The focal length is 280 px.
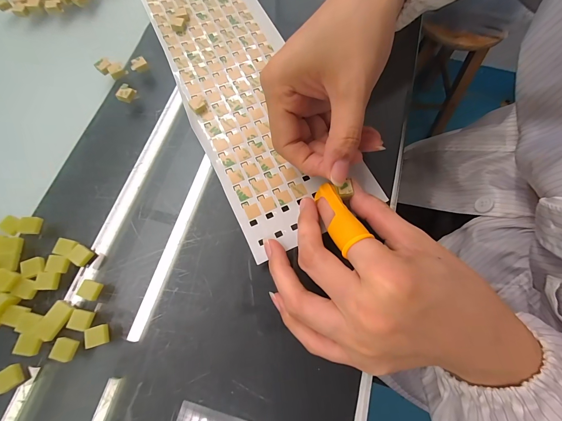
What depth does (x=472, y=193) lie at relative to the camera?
32.6 centimetres

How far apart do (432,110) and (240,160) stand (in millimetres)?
1047

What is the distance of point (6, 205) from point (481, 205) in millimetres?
1247

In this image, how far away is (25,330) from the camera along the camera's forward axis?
0.155 metres

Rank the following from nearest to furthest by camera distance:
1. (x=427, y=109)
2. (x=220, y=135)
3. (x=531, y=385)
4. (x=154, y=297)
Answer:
(x=531, y=385) < (x=220, y=135) < (x=154, y=297) < (x=427, y=109)

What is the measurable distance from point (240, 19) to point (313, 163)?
0.176m

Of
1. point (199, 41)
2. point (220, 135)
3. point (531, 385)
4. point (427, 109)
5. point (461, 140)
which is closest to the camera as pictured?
point (531, 385)

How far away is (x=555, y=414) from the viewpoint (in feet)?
0.473

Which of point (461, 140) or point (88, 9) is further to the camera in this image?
point (461, 140)

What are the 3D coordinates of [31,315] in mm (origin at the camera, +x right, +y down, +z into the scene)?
(-144, 61, 160)

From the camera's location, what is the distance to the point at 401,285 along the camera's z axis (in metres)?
0.124

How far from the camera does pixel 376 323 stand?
0.129 metres

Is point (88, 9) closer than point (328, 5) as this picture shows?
No

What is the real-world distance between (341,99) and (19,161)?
1.129 m

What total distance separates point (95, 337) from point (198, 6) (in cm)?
28.1

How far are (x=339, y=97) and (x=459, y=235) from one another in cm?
26.9

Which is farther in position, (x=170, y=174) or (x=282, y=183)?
(x=170, y=174)

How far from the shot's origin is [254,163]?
202mm

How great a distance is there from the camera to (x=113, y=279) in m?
0.901

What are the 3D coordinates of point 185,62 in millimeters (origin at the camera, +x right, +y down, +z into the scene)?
(-81, -125, 233)

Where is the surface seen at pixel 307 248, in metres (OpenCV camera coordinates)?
(0.015, 0.021, 0.151)

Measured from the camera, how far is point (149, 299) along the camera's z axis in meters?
0.788

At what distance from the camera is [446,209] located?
34.6 centimetres
